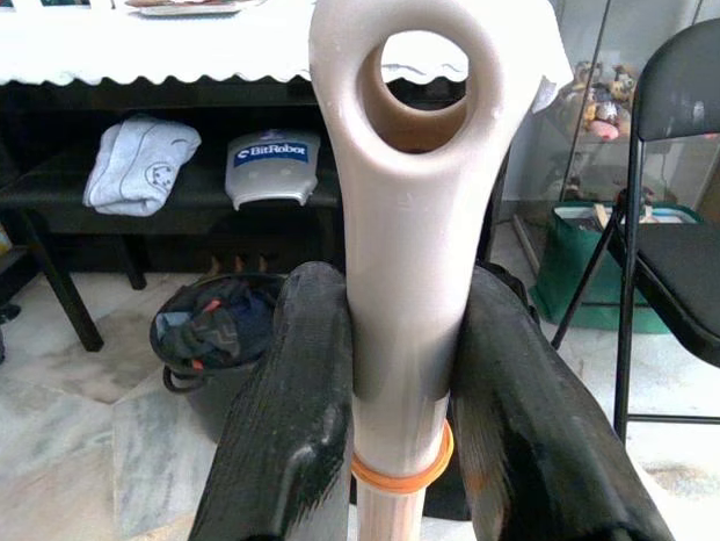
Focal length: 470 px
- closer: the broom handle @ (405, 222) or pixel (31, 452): broom handle @ (405, 222)
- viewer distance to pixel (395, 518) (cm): 11.7
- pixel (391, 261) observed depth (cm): 6.9
